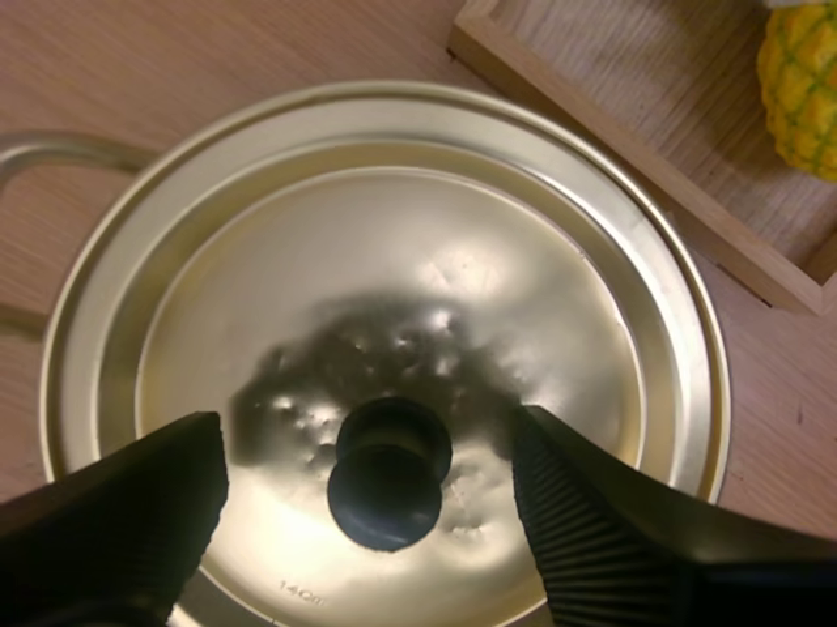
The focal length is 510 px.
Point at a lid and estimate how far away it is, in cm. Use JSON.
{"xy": [353, 244], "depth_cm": 12.3}
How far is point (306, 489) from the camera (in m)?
0.130
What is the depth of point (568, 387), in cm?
12.9
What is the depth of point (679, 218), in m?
0.179
